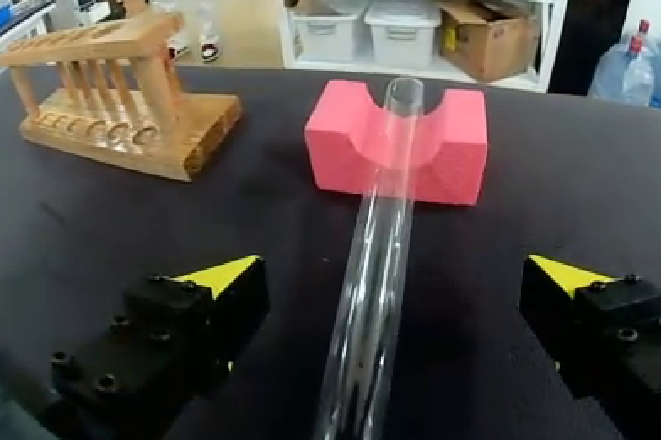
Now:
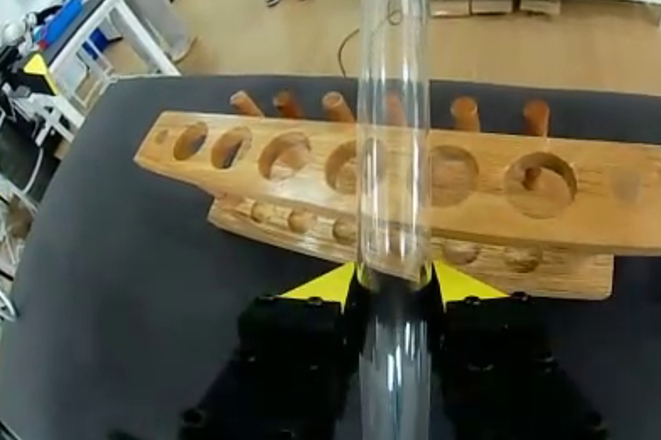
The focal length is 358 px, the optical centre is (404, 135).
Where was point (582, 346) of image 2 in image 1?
[162, 213]
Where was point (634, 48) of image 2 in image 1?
hidden
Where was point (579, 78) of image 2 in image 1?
hidden
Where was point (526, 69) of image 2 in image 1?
hidden
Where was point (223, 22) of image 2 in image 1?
hidden
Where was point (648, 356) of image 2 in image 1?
[212, 237]
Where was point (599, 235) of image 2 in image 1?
[111, 41]
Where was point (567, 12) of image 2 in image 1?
hidden
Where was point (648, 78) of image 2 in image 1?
hidden
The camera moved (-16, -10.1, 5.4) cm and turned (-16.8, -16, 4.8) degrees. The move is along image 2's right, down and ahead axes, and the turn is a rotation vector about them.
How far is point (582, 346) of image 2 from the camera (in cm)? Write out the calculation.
Same point in image 1: (162, 213)
Lens distortion: too large to triangulate
Depth ~ 13.1 cm
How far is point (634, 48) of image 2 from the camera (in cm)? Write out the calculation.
Same point in image 1: hidden, so can't triangulate
Depth ~ 115.8 cm
